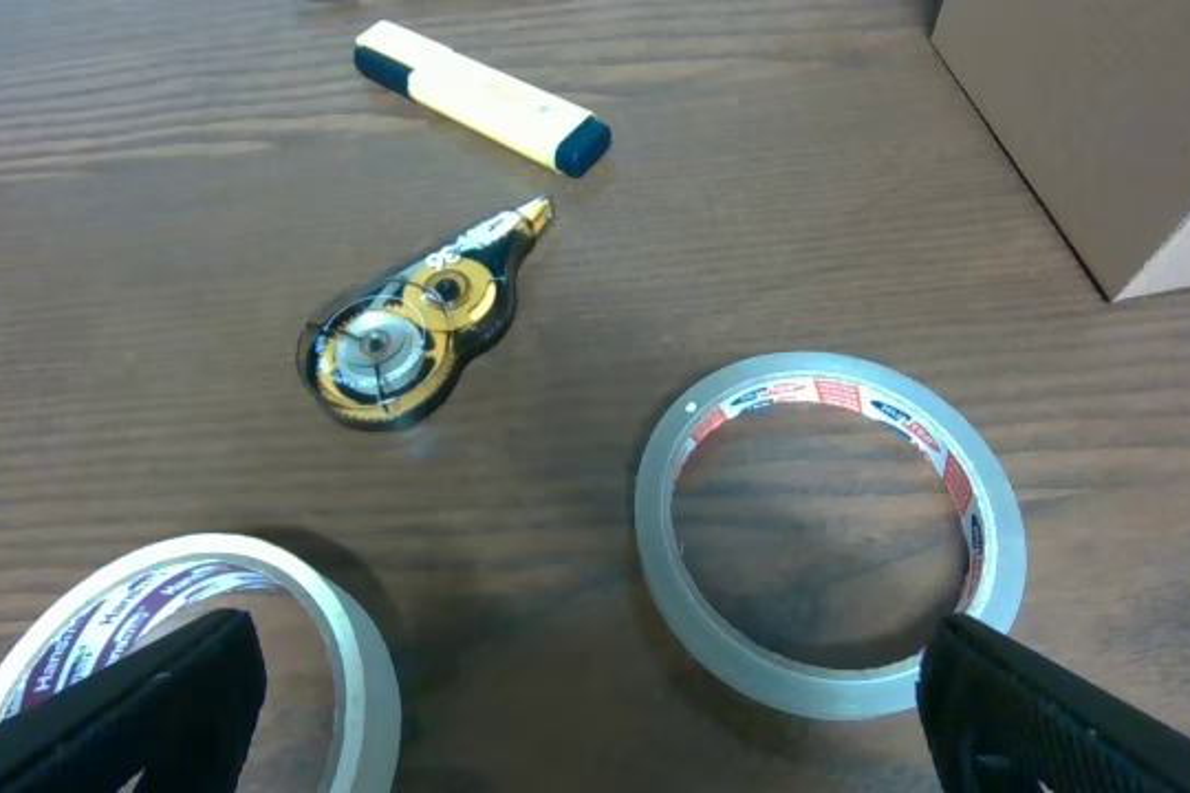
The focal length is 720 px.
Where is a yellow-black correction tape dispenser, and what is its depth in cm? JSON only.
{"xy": [391, 340], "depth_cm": 21.5}
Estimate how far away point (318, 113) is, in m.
0.289
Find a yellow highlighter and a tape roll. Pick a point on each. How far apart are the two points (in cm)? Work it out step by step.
Yellow highlighter: pixel (523, 117), depth ~ 25.8 cm
Tape roll: pixel (816, 377), depth ~ 20.1 cm
Gap across the image ~ 12.9 cm
Depth gap = 25.8 - 20.1 = 5.7 cm
Total distance = sqrt(gap across the image**2 + depth gap**2) = sqrt(12.9**2 + 5.7**2) = 14.1 cm
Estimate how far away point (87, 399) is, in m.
0.227
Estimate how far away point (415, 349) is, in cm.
21.4
